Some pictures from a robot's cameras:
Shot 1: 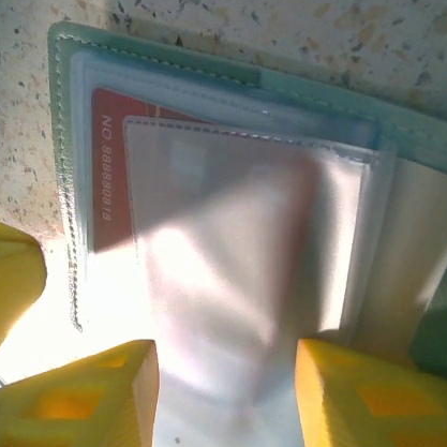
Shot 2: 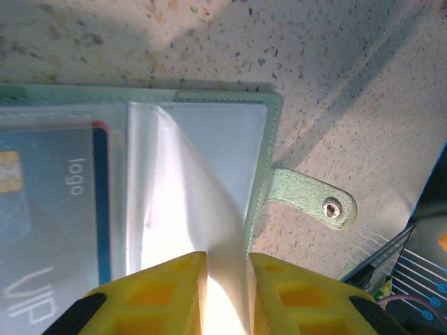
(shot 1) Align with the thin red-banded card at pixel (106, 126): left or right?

left

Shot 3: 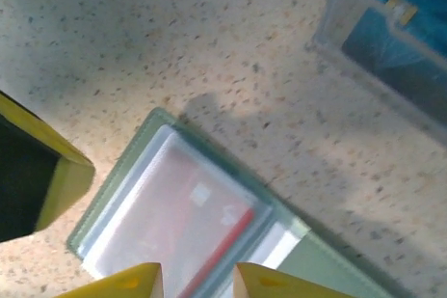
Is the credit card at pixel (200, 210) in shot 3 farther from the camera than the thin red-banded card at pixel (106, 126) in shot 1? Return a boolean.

true

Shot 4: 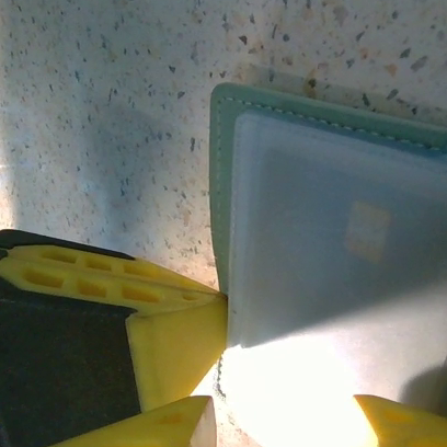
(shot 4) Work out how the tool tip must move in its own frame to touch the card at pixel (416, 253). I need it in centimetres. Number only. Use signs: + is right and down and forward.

[2.4, -3.9, 0.1]

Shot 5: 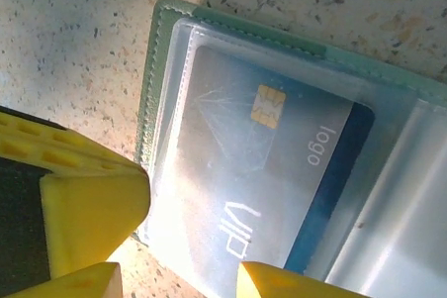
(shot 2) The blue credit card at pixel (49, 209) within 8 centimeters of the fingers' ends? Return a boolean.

true

